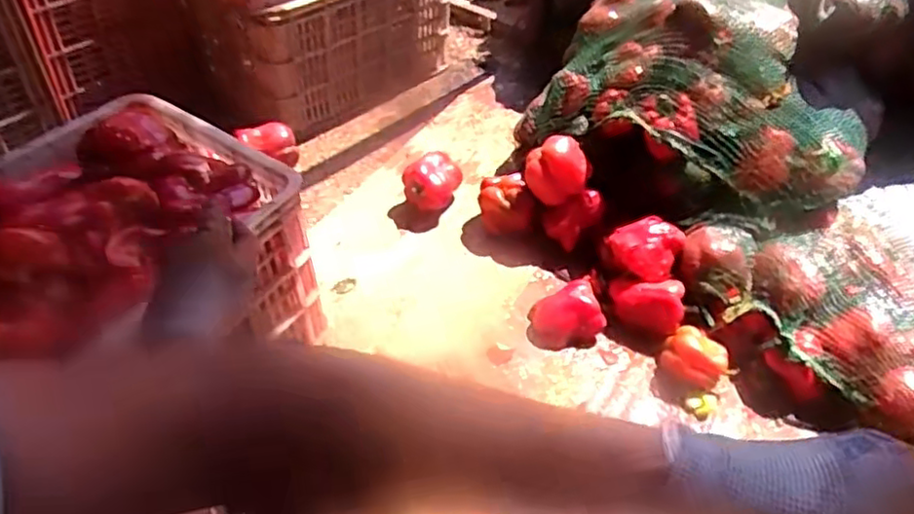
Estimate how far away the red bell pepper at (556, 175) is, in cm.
117.0
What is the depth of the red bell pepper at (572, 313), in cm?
107.0
